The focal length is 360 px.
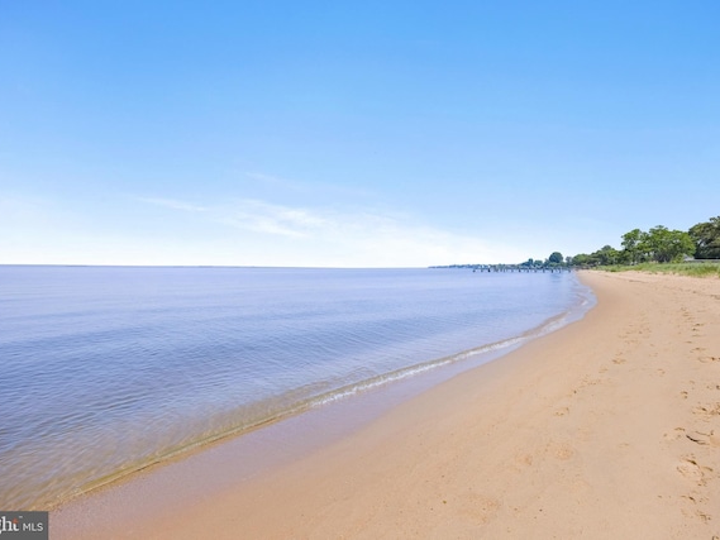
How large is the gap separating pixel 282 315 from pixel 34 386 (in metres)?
16.9

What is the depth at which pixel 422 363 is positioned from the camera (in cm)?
1269

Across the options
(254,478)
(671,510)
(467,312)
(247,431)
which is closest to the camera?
(671,510)

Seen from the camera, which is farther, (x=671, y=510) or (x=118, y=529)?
(x=118, y=529)

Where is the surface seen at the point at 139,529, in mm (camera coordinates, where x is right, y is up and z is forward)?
(-2710, -3205, 4511)

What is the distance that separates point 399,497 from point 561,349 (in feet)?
35.7

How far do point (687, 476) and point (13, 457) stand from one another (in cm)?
1057

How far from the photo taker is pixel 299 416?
823 cm

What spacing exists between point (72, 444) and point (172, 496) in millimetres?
3497

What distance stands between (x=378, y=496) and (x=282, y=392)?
5.73 m

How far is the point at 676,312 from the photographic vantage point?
17742 millimetres

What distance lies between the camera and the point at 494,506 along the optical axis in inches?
160

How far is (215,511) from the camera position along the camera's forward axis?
4736 mm

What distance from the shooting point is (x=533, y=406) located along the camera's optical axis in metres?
7.28

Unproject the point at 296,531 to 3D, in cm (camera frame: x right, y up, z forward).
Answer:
(-71, -296, 410)

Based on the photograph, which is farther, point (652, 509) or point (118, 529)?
point (118, 529)

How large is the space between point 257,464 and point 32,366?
12.4 meters

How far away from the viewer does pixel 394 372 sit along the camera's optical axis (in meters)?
11.7

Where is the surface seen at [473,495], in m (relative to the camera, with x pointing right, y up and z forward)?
(1.37, -2.71, 4.33)

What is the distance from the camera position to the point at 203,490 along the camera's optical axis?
5333mm

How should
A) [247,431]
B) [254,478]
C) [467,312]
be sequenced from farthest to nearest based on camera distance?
[467,312] > [247,431] > [254,478]

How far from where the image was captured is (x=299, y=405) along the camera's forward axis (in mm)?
8917

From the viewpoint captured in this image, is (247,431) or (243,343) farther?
(243,343)
